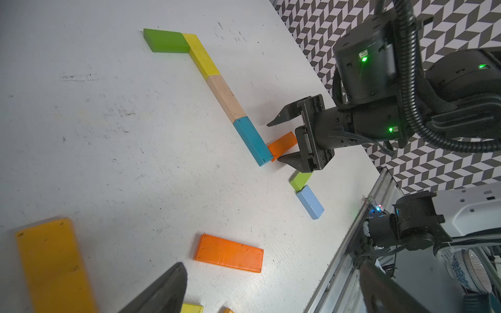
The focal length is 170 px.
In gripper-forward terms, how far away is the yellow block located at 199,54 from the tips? 12.5 in.
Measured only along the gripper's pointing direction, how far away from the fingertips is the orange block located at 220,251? 3.5 in.
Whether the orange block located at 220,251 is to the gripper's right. No.
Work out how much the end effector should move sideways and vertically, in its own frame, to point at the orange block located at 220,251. Left by 2.2 in, then down by 4.0 in.
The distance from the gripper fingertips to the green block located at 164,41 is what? 14.0 in.
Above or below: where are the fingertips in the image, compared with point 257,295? Above.
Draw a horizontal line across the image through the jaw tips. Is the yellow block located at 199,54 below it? No.
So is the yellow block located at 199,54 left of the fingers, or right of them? Left.
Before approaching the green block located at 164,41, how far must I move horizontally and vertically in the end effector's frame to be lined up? Left by 6.6 in, then up by 5.1 in.
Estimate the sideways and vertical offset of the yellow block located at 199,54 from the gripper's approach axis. Left by 4.8 in, then up by 4.5 in.
